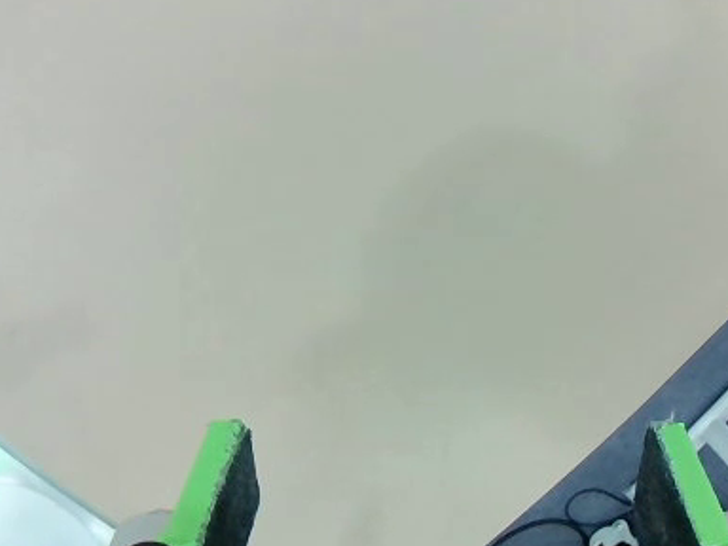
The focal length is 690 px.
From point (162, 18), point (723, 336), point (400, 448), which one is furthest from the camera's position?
point (723, 336)

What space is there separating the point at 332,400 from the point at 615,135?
18.6 centimetres

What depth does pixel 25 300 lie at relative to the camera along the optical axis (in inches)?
12.13

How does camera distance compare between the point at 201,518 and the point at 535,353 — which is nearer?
the point at 201,518

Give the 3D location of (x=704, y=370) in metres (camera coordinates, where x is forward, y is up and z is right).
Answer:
(1.345, -0.213, 0.725)

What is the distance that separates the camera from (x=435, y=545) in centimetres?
37.1

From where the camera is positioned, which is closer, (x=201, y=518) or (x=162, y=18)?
(x=201, y=518)

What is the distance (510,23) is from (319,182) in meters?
0.109

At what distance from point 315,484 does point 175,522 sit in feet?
0.848

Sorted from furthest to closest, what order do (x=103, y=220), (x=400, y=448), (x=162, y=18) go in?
(x=400, y=448) → (x=103, y=220) → (x=162, y=18)

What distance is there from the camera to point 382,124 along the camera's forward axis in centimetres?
29.3

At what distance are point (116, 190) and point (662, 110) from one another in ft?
0.834

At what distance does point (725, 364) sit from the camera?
1.344m

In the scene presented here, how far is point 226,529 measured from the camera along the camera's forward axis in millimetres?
113

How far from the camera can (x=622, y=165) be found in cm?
30.6

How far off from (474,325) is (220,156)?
14.2 cm

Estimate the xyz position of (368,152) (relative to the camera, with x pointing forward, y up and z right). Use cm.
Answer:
(29.7, 5.2, 0.2)

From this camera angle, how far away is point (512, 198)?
30.8 centimetres

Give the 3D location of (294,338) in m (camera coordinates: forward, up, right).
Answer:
(0.323, -0.031, -0.033)

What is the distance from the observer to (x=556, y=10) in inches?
11.04

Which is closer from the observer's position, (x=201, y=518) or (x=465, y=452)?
(x=201, y=518)

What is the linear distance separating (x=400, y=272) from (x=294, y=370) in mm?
70

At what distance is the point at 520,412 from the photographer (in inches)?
13.61
